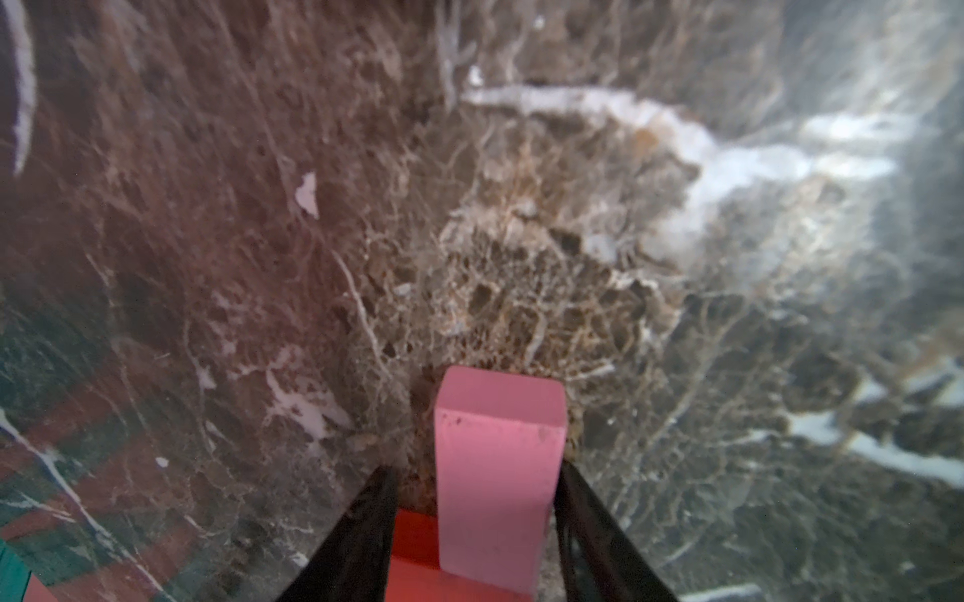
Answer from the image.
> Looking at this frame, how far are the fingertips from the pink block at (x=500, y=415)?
Approximately 4 centimeters.
